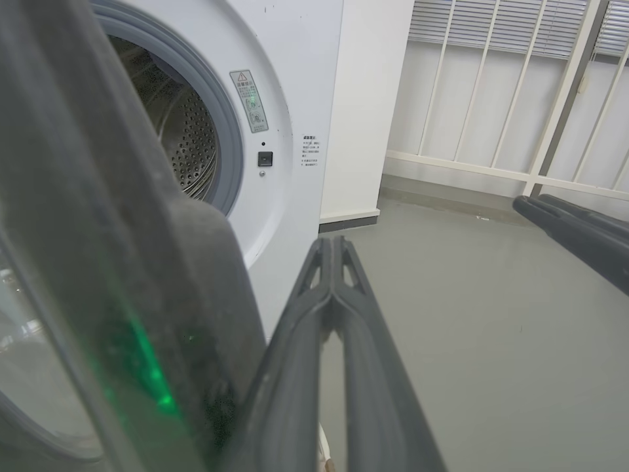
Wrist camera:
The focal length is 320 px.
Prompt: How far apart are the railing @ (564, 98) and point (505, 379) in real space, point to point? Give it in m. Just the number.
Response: 1.41

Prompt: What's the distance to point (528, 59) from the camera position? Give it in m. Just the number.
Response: 1.39

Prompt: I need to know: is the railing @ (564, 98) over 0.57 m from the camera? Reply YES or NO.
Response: YES

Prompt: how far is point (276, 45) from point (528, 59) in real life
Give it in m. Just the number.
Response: 1.56

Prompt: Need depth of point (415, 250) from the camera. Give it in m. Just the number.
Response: 1.25

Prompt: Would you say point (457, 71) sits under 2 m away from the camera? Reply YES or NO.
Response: YES

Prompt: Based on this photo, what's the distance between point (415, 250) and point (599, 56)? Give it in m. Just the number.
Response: 1.25

